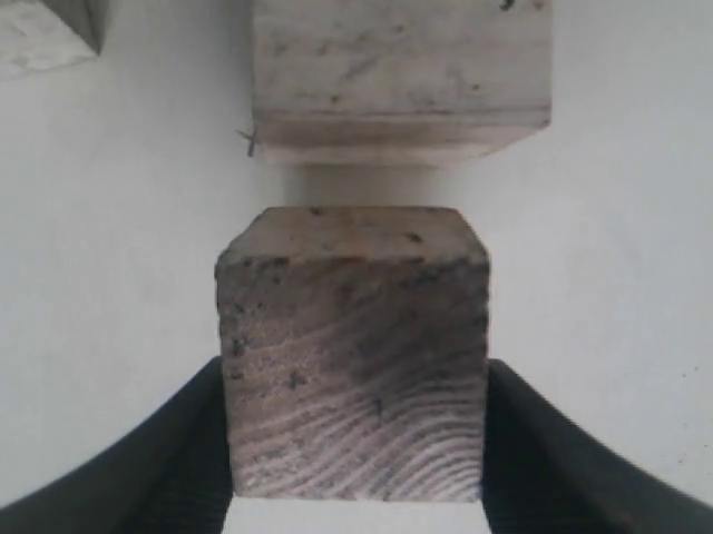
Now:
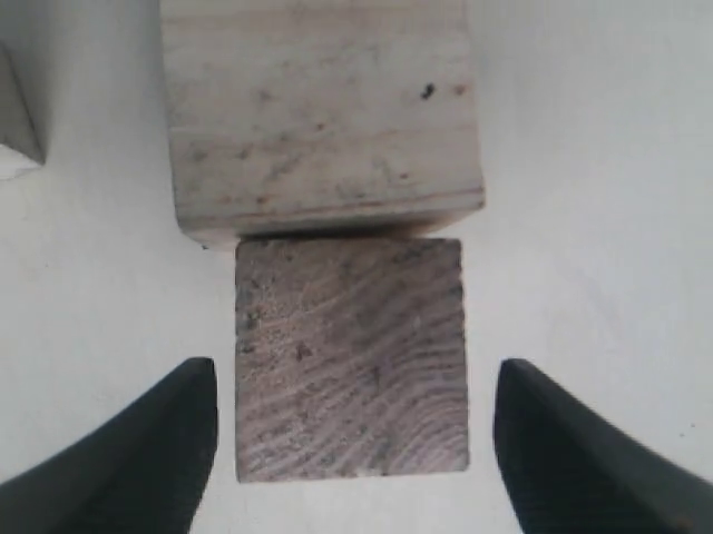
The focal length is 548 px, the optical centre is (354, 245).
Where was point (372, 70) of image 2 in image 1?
out of view
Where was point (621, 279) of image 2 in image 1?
[651, 221]
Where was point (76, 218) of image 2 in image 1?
[129, 111]
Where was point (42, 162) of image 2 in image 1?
[98, 52]
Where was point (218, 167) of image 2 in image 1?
[297, 61]
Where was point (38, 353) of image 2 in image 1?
[88, 239]
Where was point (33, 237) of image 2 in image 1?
[87, 126]
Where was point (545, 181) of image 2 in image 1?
[591, 118]
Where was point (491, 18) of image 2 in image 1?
out of view
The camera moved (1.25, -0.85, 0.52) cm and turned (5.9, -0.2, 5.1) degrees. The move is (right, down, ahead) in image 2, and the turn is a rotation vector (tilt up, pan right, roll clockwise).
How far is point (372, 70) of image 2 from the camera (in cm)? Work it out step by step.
In image 1: out of view, so can't triangulate
Estimated depth ≈ 10.9 cm
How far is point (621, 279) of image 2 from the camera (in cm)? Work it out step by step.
In image 1: (651, 221)
Lens distortion: small
With the camera's turn undone = (651, 221) rotated by (-5.9, 0.2, -5.1) degrees = (652, 251)
Parallax in x = 652 − 621 = 31 px
Pixels from centre = 652 − 354 = 298 px
Depth = (focal length × move right − pixels from centre × move ahead) ÷ parallax = (548 × 1.25 − 298 × 0.52) ÷ 31 = (685 − 154.96) ÷ 31 = 530.04 ÷ 31 = 17.1 cm
